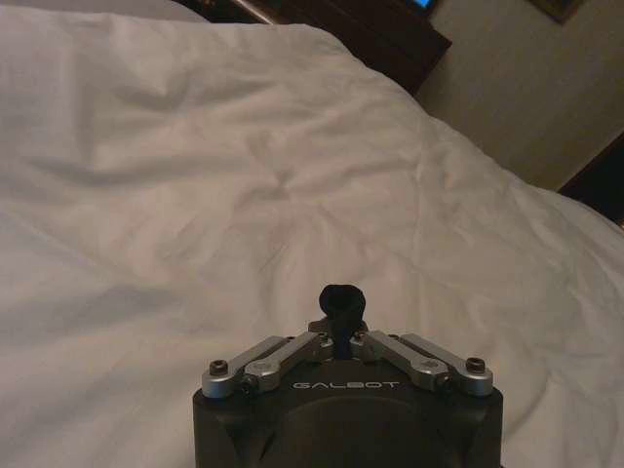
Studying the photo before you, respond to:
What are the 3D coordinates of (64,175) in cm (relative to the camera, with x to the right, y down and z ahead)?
(-17.1, -4.4, 26.0)

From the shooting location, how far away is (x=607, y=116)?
117.25 inches

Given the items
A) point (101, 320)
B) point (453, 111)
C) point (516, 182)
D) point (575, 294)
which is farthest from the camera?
point (453, 111)

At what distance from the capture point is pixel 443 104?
3161 millimetres

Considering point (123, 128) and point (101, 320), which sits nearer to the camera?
point (101, 320)

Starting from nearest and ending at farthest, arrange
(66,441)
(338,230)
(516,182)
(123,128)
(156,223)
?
(66,441), (156,223), (123,128), (338,230), (516,182)

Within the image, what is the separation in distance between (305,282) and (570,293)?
601 millimetres

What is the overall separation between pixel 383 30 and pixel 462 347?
8.887 feet

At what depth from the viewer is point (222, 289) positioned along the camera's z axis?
26.3 cm

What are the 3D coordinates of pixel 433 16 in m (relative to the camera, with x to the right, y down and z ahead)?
(0.889, -1.694, 2.886)

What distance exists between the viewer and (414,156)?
2.473ft

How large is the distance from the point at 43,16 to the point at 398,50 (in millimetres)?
2669

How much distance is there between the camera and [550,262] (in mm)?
738

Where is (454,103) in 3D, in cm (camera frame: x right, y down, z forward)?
(114.0, -111.8, 314.2)

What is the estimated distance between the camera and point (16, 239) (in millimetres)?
209

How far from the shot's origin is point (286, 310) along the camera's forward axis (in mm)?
281

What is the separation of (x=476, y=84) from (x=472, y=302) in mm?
3120

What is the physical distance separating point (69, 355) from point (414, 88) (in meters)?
2.896

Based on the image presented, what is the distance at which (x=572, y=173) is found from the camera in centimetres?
322.7

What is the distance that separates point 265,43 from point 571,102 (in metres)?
3.124

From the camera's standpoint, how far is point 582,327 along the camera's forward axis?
24.13 inches

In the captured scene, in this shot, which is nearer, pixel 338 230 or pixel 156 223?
pixel 156 223

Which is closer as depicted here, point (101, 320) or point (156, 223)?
point (101, 320)
